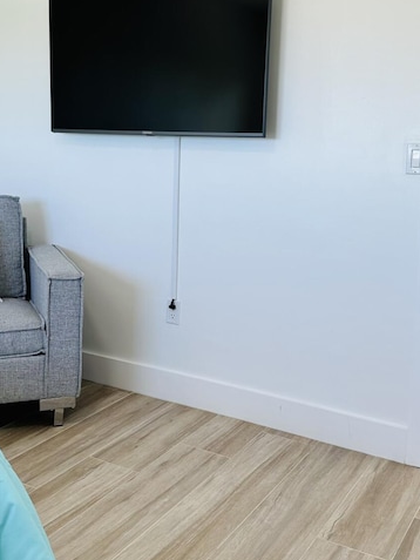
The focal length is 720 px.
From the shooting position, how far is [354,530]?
2483 mm

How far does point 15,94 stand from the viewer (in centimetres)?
373

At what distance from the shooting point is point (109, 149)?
3.48m

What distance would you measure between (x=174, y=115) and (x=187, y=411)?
137 centimetres

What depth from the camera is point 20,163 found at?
12.5ft

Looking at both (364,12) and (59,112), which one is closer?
(364,12)

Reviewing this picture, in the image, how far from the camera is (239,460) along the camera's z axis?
2940 millimetres

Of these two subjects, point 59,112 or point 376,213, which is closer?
point 376,213

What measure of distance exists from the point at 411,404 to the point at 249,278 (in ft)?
2.78

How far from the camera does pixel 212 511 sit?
8.41 ft

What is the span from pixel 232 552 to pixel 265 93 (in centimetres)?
174

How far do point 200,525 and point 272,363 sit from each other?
36.7 inches

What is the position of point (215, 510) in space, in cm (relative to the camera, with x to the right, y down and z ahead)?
(2, 80, 257)

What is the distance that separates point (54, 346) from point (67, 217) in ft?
2.86

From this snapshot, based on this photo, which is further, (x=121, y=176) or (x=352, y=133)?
(x=121, y=176)

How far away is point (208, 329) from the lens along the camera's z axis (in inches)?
133

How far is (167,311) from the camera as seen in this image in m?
3.47

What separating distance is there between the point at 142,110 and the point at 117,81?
20 cm

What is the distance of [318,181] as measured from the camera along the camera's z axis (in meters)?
2.98

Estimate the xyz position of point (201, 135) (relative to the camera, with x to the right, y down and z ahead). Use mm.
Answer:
(-39, -638, 3147)

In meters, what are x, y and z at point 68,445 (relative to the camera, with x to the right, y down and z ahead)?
(-0.59, 0.69, 3.01)
